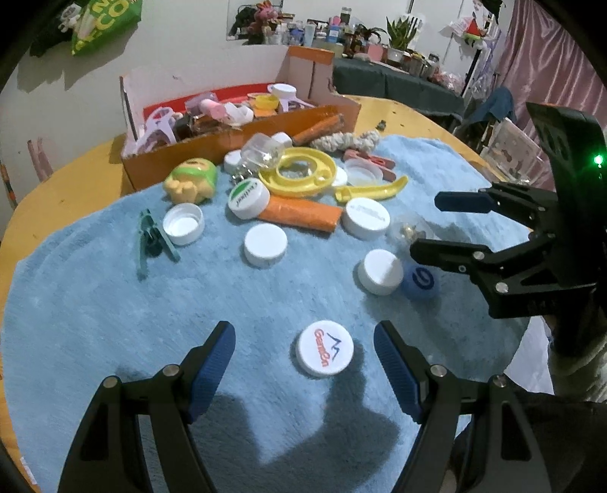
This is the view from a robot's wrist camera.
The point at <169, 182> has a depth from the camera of 0.154 m.
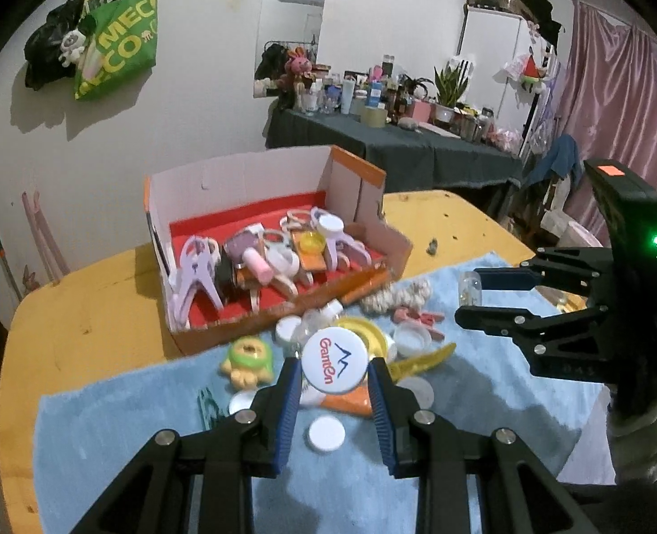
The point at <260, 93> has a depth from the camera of 1.040 m.
